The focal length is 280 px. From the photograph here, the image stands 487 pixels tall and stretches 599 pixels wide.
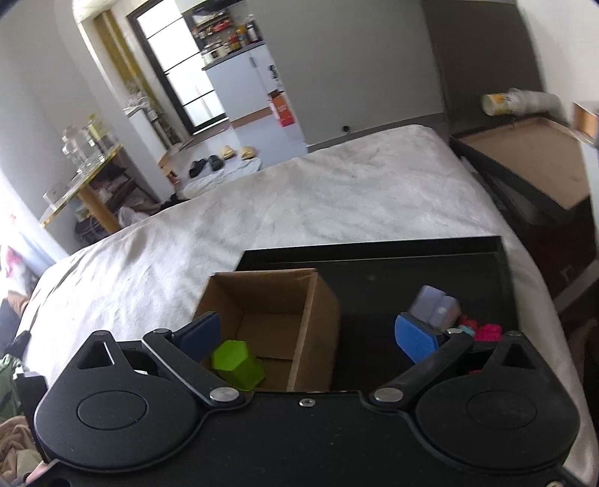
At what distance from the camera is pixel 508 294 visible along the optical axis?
0.277m

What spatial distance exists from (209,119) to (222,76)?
89.0cm

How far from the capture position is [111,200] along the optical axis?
1.366m

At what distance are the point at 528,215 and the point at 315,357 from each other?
435mm

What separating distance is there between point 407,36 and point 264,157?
126.9 cm

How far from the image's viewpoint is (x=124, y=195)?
1480mm

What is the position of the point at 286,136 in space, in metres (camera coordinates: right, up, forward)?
(-0.157, 0.865, 2.046)

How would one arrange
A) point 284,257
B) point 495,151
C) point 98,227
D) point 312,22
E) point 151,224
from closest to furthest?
1. point 284,257
2. point 495,151
3. point 151,224
4. point 312,22
5. point 98,227

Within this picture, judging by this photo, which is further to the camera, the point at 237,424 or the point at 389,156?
the point at 389,156

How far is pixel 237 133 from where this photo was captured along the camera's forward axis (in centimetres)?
253.1

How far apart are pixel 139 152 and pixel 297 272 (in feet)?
6.456

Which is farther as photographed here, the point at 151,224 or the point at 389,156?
the point at 151,224

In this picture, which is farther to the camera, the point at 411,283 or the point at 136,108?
the point at 136,108

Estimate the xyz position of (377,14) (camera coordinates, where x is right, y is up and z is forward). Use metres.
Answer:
(0.366, 1.205, 1.025)

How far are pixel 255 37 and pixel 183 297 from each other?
9.176 feet

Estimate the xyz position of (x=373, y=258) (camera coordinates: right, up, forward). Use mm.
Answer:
(99, -17, 408)

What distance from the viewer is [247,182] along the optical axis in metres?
0.731

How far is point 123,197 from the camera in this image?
1.461m

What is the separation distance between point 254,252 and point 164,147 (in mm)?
3216

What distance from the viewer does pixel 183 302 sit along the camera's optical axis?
0.493 meters

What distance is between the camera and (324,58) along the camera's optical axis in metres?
1.236

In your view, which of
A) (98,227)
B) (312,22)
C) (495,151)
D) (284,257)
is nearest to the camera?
(284,257)

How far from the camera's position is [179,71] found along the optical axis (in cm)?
258.5
